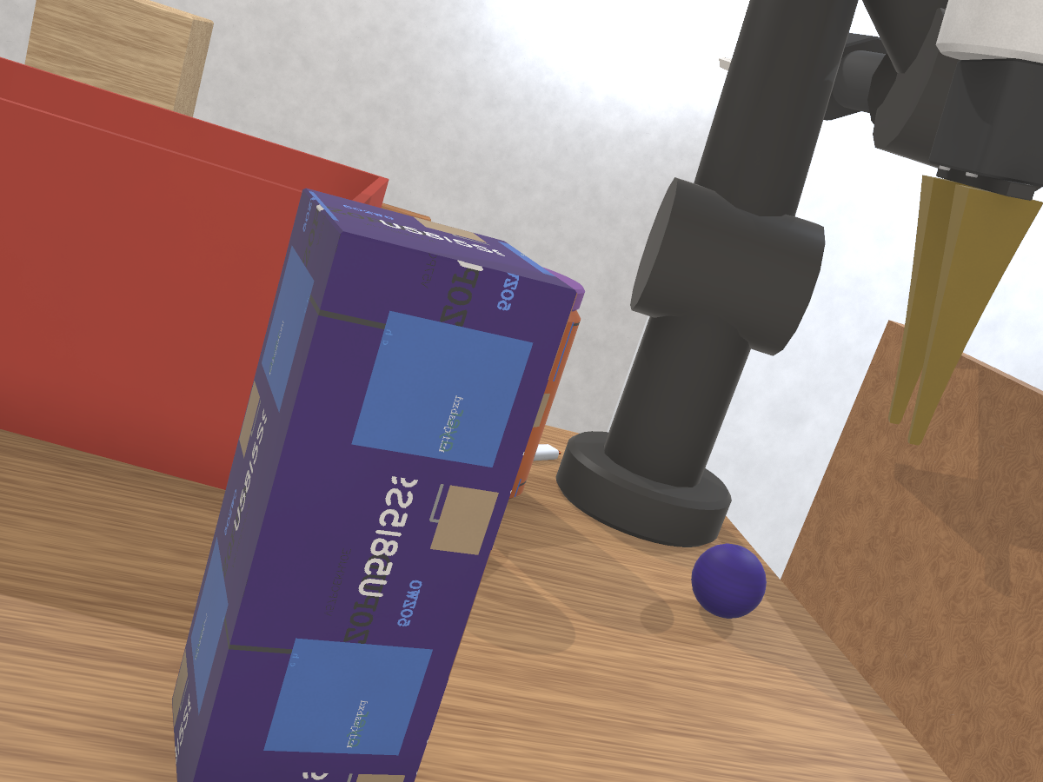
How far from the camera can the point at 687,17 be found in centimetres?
372.5

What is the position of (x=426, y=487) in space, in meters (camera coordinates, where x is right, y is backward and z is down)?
(-0.029, -0.314, 0.029)

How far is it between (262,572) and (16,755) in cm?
11.4

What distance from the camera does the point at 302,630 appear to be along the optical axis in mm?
317

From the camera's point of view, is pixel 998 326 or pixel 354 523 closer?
pixel 354 523

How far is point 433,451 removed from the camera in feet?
1.02

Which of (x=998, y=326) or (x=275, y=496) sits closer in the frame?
(x=275, y=496)

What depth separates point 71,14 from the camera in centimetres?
162.1

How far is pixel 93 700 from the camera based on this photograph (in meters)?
0.37

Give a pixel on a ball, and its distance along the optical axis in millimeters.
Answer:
[728, 580], 594 millimeters

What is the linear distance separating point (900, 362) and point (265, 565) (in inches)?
13.41

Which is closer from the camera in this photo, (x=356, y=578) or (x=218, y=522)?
(x=356, y=578)

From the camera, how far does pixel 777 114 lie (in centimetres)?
68.3

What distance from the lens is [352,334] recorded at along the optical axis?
0.29m

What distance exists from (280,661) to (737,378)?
0.46 m

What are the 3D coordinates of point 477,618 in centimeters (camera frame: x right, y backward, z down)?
(-2.2, -52.2, 11.5)

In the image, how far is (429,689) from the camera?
34.1cm

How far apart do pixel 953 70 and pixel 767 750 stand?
428 millimetres
